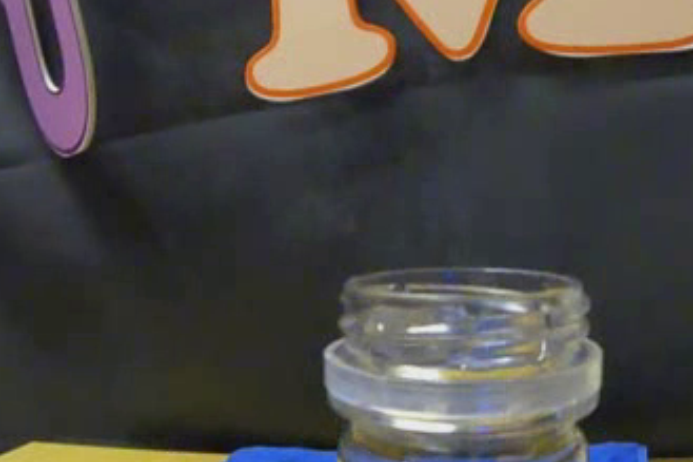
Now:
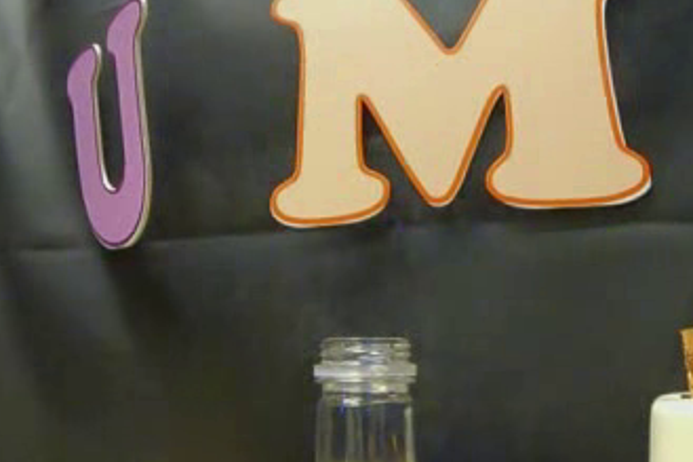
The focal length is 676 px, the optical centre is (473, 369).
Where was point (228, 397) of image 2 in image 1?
[219, 316]
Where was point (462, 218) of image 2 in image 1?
[490, 73]
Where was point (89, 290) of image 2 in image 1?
[48, 205]
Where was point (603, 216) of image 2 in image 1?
[668, 64]
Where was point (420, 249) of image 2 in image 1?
[439, 114]
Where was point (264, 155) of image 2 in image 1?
[232, 22]
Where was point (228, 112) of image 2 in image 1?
out of view
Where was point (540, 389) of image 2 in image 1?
[604, 282]
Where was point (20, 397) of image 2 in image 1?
out of view
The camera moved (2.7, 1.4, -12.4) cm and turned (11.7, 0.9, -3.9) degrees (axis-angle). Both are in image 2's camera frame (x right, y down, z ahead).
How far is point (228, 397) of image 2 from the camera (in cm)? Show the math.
Match in image 1: (219, 316)
Lens distortion: too large to triangulate
Estimated depth: about 69.3 cm
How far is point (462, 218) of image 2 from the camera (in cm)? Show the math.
Match in image 1: (490, 73)
Lens distortion: too large to triangulate
Estimated depth: about 61.3 cm
